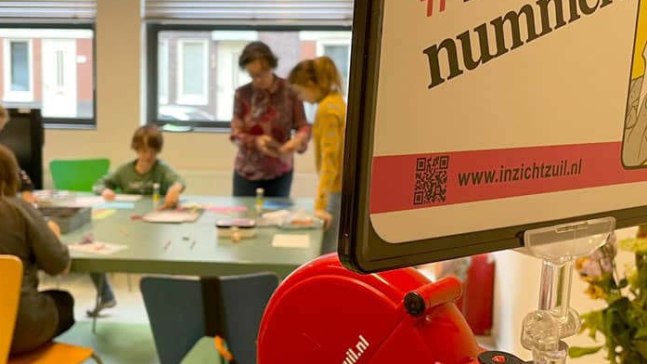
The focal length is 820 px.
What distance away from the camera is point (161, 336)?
2.35 metres

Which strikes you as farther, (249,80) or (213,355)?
(249,80)

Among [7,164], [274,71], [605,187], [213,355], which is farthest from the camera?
[274,71]

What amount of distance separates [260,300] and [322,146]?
1.61 metres

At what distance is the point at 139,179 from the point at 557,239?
400 centimetres

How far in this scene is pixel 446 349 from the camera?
62 centimetres

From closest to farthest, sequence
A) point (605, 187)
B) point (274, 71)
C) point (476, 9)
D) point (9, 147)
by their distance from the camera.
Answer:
1. point (476, 9)
2. point (605, 187)
3. point (9, 147)
4. point (274, 71)

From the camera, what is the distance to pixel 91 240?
307cm

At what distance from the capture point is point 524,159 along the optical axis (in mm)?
552

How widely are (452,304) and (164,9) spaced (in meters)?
5.11

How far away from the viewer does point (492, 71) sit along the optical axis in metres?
0.53

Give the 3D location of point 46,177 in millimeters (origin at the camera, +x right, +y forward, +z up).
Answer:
(-1928, 5568, 30)

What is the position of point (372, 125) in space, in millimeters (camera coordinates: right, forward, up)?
(28, 470, 32)

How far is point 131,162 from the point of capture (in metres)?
4.48

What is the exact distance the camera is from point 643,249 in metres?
1.32

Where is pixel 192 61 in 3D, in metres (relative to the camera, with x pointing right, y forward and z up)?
(-0.91, 5.66, 0.84)

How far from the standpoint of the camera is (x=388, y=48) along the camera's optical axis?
470mm

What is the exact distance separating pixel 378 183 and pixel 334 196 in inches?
132

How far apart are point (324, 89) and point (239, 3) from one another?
6.13 ft

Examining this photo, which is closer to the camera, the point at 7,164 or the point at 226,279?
the point at 226,279

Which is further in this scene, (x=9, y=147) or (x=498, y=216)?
(x=9, y=147)

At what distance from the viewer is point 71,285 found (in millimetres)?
5268

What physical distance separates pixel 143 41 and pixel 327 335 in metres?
5.09
